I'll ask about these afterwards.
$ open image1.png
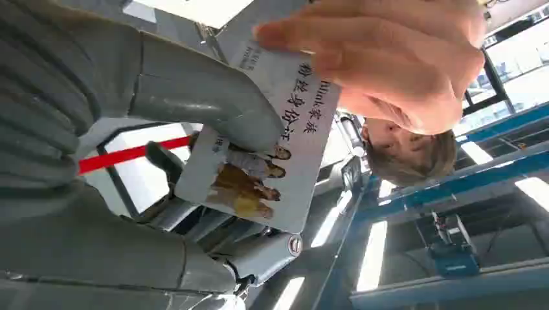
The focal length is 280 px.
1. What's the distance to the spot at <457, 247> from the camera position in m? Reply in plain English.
It's 2.08 m away.
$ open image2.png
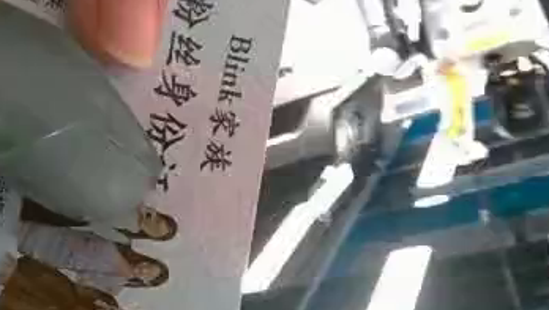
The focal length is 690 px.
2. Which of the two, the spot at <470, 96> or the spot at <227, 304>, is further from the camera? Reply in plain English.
The spot at <470, 96> is further.
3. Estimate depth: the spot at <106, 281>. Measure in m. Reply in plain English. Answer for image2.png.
Somewhere near 0.11 m.
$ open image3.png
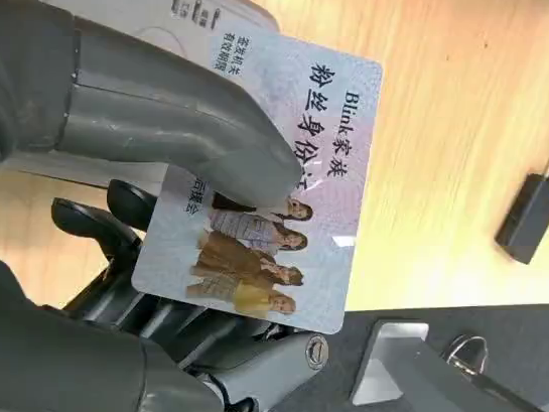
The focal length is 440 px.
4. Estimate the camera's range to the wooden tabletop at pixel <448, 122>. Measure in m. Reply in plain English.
0.31 m from the camera.
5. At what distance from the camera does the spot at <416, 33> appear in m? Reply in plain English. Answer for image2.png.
I'd say 2.07 m.
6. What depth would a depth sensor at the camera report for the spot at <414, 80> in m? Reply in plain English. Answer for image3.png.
I'd say 0.28 m.
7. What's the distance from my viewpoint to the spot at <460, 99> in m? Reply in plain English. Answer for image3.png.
About 0.31 m.
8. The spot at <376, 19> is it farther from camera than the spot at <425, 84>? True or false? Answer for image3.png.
False
